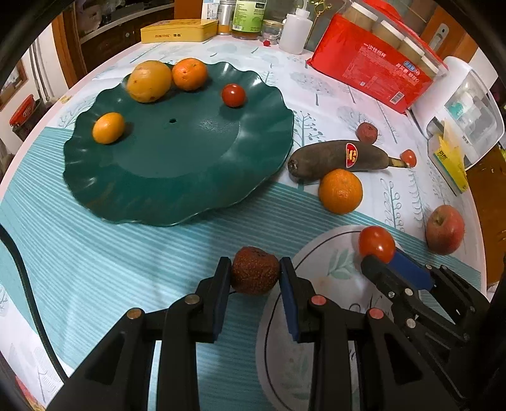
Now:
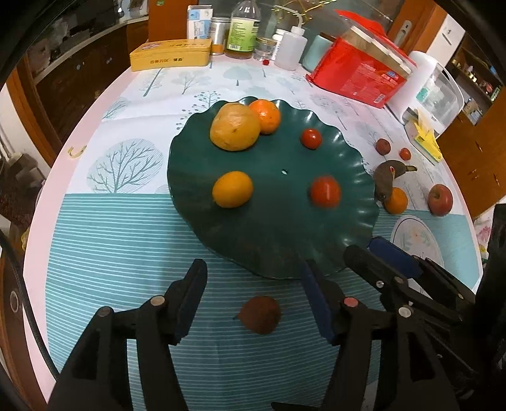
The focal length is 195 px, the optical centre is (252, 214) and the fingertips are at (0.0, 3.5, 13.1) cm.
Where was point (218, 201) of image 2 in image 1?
[94, 136]
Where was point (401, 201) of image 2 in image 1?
[348, 191]
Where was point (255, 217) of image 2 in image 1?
[117, 156]
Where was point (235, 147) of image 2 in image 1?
[139, 98]
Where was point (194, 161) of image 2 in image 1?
[106, 106]
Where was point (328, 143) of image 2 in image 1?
[260, 104]
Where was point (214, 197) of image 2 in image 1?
[93, 132]
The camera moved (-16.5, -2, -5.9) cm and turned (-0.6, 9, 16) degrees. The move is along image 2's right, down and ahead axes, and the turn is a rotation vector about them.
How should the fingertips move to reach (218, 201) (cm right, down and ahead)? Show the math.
Match in image 1: (94, 136)
Lens distortion: too large to triangulate
Depth by eye ≈ 16.5 cm
Right of the camera = (x − centre x) × depth ÷ focal length = (218 − 252) × 16.5 ÷ 195 = -2.9 cm
Down from the camera = (y − centre y) × depth ÷ focal length = (201 − 214) × 16.5 ÷ 195 = -1.1 cm
From the fingertips = (right, down, depth) − fingertips = (-2.9, -1.1, 16.5) − (0.0, 3.5, 13.1) = (-2.9, -4.6, 3.4) cm
Would the fingertips close on that exact spot? no
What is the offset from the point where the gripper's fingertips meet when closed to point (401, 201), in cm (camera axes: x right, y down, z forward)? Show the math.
Match in image 1: (348, 191)
Lens distortion: too large to triangulate
Depth by eye ≈ 21.3 cm
Right of the camera ≈ 21.0 cm
Down from the camera ≈ -1.9 cm
From the fingertips = (right, down, depth) − fingertips = (21.0, -1.9, 21.3) − (0.0, 3.5, 13.1) = (21.0, -5.4, 8.2) cm
Would the fingertips close on that exact spot? no
